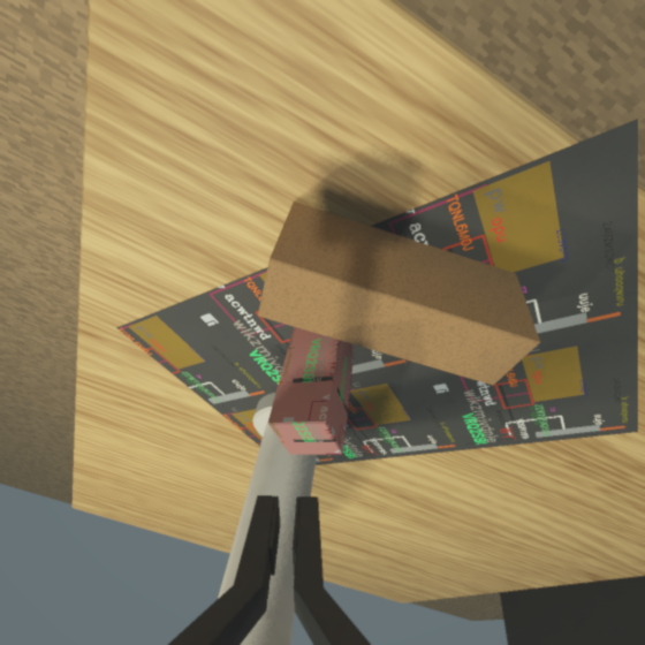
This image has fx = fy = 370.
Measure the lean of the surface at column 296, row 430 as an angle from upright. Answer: 89 deg
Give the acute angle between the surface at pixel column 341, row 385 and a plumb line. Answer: 0 deg
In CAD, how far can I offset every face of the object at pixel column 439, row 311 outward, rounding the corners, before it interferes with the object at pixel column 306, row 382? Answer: 0.4 cm
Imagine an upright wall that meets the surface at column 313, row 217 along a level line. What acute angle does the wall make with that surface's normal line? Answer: 90 deg
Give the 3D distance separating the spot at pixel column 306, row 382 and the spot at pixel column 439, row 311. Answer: 8.3 cm
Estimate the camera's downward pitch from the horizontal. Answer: 44 deg
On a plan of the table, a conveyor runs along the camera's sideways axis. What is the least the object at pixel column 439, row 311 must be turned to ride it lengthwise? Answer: 15 deg
